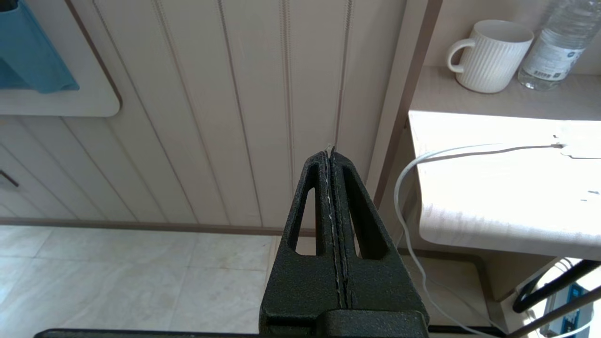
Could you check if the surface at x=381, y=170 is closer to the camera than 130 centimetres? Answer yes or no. yes
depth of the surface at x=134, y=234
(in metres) 1.22 metres
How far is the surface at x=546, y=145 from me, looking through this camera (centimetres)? 46 centimetres
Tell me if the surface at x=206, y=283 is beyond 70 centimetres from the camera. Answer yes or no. yes
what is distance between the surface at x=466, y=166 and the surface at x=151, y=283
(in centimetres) 108 centimetres
